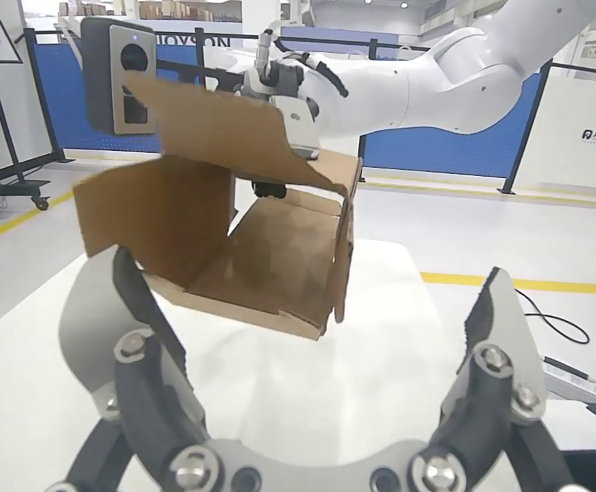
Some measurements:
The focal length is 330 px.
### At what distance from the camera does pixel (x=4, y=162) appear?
In camera coordinates, pixel (x=4, y=162) has a depth of 2.72 metres.

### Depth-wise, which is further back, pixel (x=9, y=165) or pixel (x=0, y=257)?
Between pixel (x=9, y=165) and pixel (x=0, y=257), the one lying at greater depth is pixel (x=9, y=165).

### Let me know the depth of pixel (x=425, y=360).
From where the picture was taken, pixel (x=425, y=360) is about 0.40 metres away.

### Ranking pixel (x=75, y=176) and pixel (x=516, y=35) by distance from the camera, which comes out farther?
Of pixel (x=75, y=176) and pixel (x=516, y=35), the one sitting further away is pixel (x=75, y=176).

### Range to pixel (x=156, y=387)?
From the lens, pixel (x=156, y=387) is about 0.07 metres away.

